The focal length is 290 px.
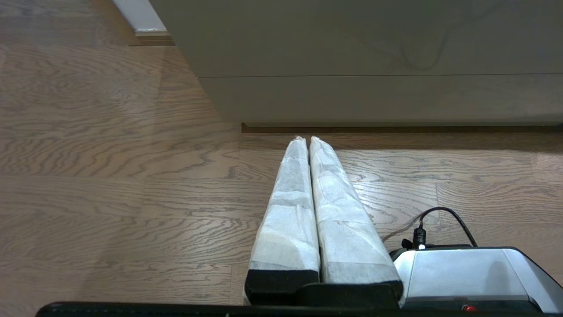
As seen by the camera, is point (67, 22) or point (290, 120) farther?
point (67, 22)

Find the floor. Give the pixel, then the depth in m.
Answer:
[110,175], 0.942 m

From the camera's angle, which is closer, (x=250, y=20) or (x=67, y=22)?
(x=250, y=20)

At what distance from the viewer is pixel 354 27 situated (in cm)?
49.4

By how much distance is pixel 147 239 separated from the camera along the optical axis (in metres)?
0.882

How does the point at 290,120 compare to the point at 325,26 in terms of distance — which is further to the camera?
the point at 290,120

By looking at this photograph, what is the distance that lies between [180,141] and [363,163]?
0.605 m

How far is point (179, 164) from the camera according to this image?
36.99 inches

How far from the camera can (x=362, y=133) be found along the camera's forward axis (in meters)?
0.941

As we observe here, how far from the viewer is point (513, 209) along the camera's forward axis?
2.819ft

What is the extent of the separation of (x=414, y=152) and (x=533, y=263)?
418 millimetres

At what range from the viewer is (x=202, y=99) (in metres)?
0.997

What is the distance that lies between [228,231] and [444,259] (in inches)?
22.51

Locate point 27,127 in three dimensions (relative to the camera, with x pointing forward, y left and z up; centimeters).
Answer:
(101.7, 92.2, 12.0)

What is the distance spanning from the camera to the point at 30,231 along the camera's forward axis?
92.8 centimetres

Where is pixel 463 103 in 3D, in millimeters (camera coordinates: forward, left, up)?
(724, -445, 146)

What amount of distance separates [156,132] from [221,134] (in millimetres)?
224

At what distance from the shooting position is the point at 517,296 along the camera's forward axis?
1.881 ft
